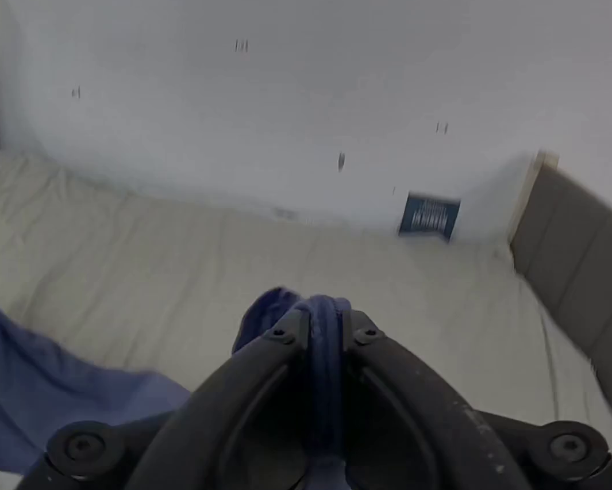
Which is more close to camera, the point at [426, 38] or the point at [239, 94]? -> the point at [426, 38]
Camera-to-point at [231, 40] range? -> 78 centimeters
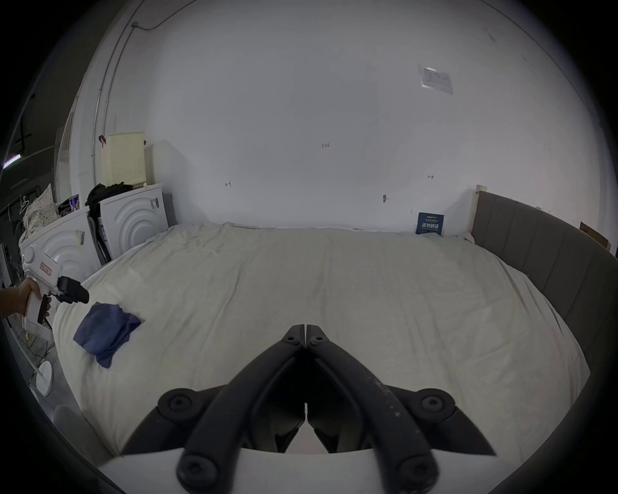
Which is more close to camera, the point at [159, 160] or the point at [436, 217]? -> the point at [436, 217]
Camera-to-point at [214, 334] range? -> 33 centimeters
